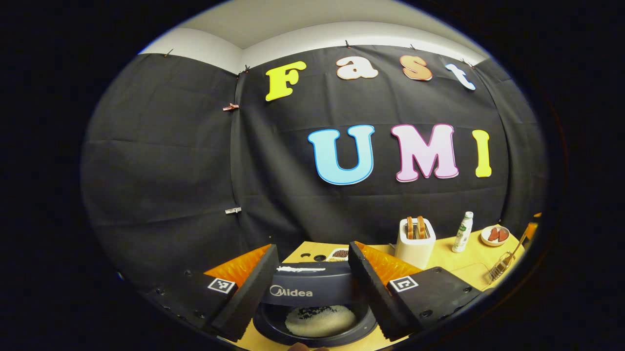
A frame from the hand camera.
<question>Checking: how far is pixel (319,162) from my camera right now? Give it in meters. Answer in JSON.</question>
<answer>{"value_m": 0.781}</answer>
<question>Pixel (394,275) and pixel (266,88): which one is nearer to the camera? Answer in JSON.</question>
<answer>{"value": "pixel (394,275)"}</answer>
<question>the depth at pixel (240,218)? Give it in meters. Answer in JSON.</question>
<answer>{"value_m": 0.891}</answer>
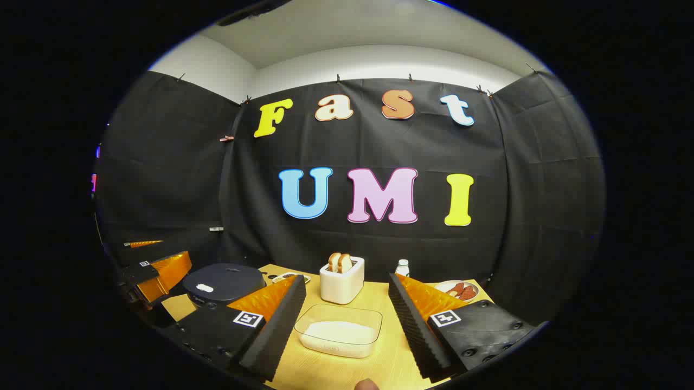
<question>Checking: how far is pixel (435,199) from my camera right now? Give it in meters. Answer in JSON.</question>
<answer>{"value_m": 0.808}</answer>
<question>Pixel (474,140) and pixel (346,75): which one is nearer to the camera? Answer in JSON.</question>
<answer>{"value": "pixel (474,140)"}</answer>
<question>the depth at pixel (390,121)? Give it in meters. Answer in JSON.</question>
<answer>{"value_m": 0.888}</answer>
